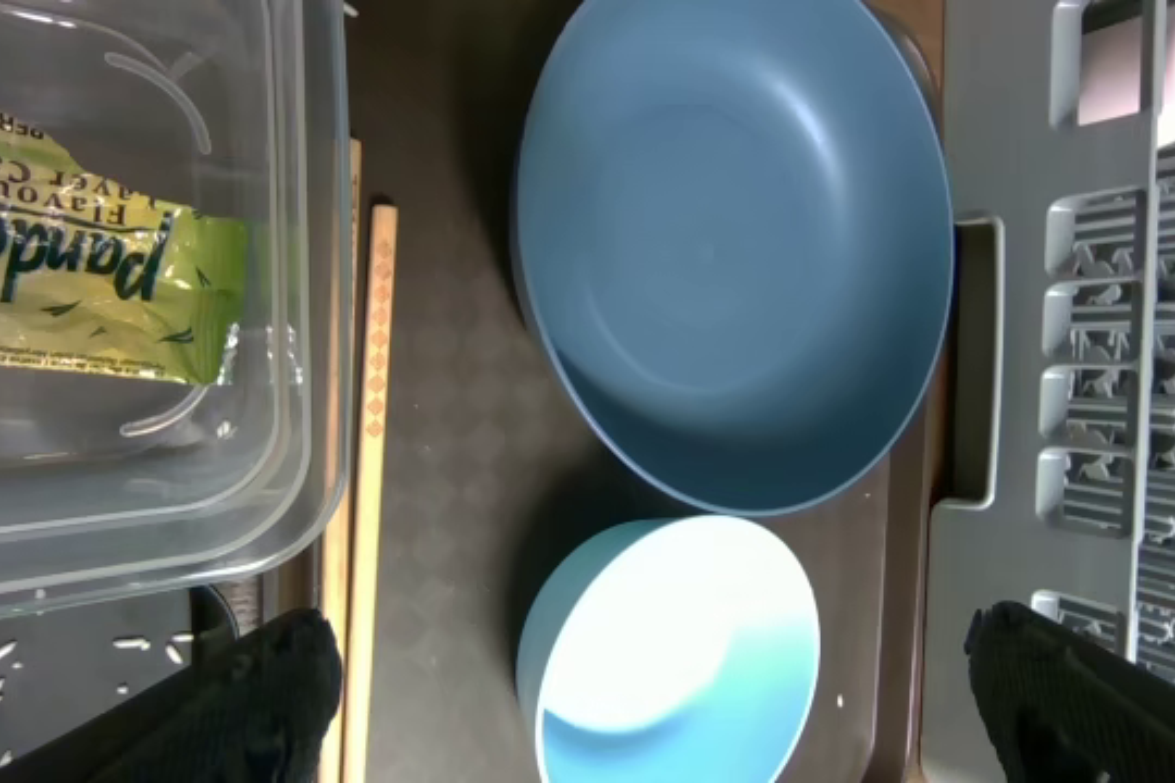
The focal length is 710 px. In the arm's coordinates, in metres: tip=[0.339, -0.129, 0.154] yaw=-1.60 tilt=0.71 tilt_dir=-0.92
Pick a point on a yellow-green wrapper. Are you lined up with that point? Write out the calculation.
Yellow-green wrapper: at (94, 270)
Going straight down, the gripper lands at: (374, 483)
Gap right in the picture ≈ -0.068 m
Gap up in the picture ≈ 0.059 m
Picture right, in the arm's axes = (cos(yaw), sin(yaw)) = (cos(-1.60), sin(-1.60)) = (-0.029, -1.000)
Picture up, in the arm's axes = (-sin(yaw), cos(yaw)) = (1.000, -0.029)
Move = gap right × picture right + gap up × picture up = -0.068 × (-0.029, -1.000) + 0.059 × (1.000, -0.029) = (0.061, 0.066) m
Target = tip + move = (0.339, -0.129) + (0.061, 0.066) = (0.400, -0.063) m
Length of the move = √(0.061² + 0.066²) = 0.090 m
Lined up (within 0.02 m)? 0.090 ≥ 0.02, so no
